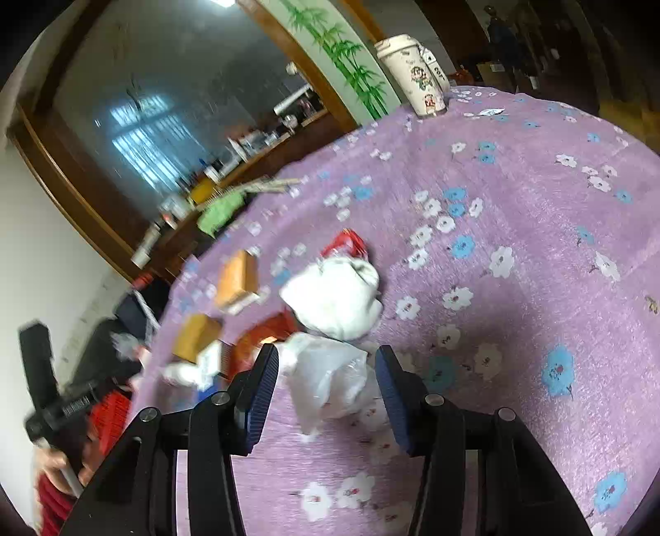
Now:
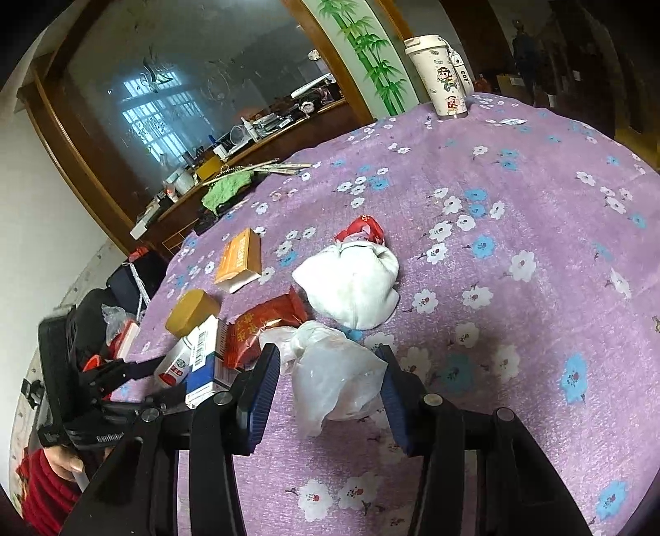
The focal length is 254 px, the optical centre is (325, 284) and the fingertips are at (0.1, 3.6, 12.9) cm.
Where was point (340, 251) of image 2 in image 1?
[321, 269]
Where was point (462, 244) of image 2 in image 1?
[442, 247]
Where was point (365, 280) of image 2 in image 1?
[346, 294]
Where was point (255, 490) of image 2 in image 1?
[264, 495]
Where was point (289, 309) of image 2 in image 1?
[283, 327]
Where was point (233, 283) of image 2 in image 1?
[232, 305]
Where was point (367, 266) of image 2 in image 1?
[347, 280]
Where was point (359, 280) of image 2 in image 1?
[341, 295]
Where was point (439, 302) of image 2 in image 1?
[420, 307]
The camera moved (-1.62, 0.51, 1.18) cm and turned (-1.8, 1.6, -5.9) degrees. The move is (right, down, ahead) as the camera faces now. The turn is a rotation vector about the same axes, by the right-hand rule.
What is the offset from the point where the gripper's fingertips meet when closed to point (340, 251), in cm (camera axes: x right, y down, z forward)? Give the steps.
Same point in image 1: (321, 269)
Lens distortion: small
Corrected for the turn = (321, 269) rotated by (1.8, -1.6, 5.9) degrees = (316, 260)
Shift in x = 316 - 340 = -24 px
Pixels from centre = 316 - 325 = -9 px
Depth = (focal length · move right - pixels from centre · move ahead) / shift = (254 · (-1.62) - (-9) · 1.18) / (-24) = (-411.48 - (-10.62)) / (-24) = -400.86 / (-24) = 16.7 cm
Right of the camera = (x - centre x) · depth / focal length = (340 - 325) · 16.7 / 254 = 1.0 cm
Down from the camera = (y - centre y) · depth / focal length = (251 - 284) · 16.7 / 254 = -2.2 cm
From the fingertips = (right, down, depth) - fingertips = (1.0, -2.2, 16.7) - (0.1, 3.6, 12.9) = (0.9, -5.8, 3.8) cm
Would the fingertips close on that exact spot? no
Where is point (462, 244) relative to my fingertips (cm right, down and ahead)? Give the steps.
Same point in image 1: (442, 247)
Lens distortion: too large to triangulate
Estimated depth ≈ 17.9 cm
Right of the camera ≈ 10.9 cm
Down from the camera ≈ -3.2 cm
From the fingertips = (right, down, depth) - fingertips = (10.9, -3.2, 17.9) - (0.1, 3.6, 12.9) = (10.8, -6.8, 5.0) cm
Would the fingertips close on that exact spot? no
